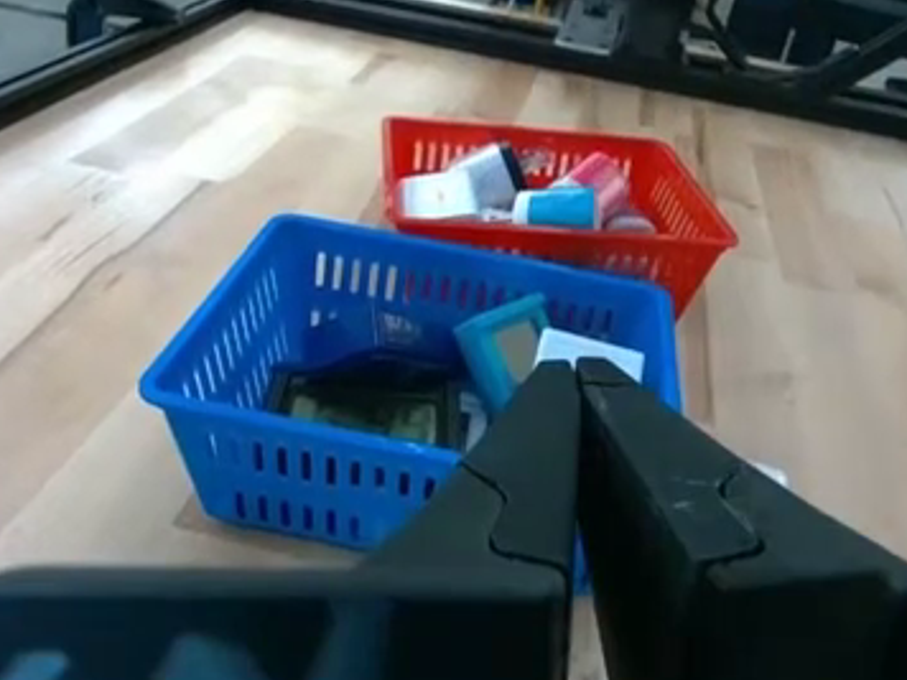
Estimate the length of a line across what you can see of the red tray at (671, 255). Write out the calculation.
True span ~ 17.5 cm
Edge pixels: (384, 142), (731, 247)
Apparent span = sqrt((731 - 384)**2 + (247 - 142)**2) = 363 px
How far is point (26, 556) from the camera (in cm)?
23.8
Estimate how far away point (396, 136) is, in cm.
41.1
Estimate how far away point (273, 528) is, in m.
0.253
